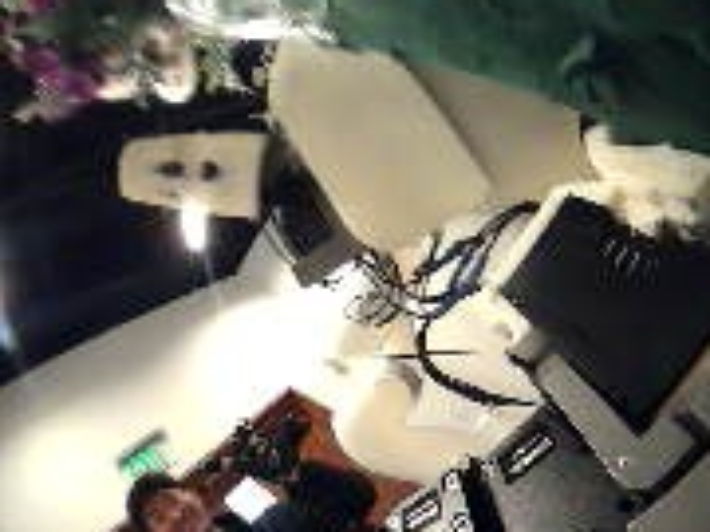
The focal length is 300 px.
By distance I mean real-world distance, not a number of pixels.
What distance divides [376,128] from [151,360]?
2.783 meters

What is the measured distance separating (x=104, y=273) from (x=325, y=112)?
3.025 metres

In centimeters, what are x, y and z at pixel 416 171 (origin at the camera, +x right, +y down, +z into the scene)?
(1.9, -2.9, 8.9)

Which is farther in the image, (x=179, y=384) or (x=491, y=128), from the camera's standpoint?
(x=179, y=384)

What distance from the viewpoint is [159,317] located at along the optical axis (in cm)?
263.6

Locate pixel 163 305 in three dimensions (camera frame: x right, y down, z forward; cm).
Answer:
(-202.4, 39.2, 282.5)

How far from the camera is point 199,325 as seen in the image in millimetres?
2692

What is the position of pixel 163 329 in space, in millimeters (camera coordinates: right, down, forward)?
(-1813, 573, 2503)

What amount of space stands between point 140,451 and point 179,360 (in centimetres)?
88.7

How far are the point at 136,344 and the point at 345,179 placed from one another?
2.978 meters

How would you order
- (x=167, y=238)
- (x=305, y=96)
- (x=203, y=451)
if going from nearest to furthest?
(x=305, y=96) → (x=203, y=451) → (x=167, y=238)

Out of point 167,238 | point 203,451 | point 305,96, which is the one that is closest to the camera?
point 305,96

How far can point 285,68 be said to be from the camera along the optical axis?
0.080 metres

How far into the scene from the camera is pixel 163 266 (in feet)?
8.952

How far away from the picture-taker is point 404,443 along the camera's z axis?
0.427 metres

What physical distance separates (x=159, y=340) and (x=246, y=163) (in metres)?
2.931

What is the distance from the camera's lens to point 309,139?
0.088 meters

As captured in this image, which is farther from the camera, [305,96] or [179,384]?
[179,384]

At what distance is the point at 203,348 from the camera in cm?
241.9

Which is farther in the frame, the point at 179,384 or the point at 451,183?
the point at 179,384

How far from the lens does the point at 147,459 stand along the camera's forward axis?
1.403 meters

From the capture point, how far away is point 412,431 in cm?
42.6
